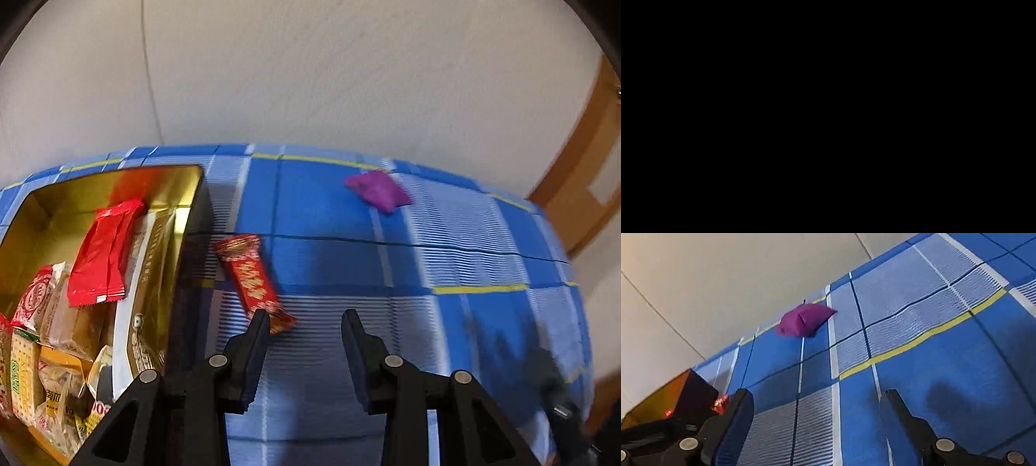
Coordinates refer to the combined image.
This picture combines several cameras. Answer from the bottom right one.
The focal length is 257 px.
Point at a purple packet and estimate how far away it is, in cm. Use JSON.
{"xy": [803, 319], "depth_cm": 29.5}
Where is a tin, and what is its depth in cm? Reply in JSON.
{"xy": [680, 395], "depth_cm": 28.0}
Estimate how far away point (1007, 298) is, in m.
0.16
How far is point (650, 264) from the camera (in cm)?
39.3
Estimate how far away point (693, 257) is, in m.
0.39
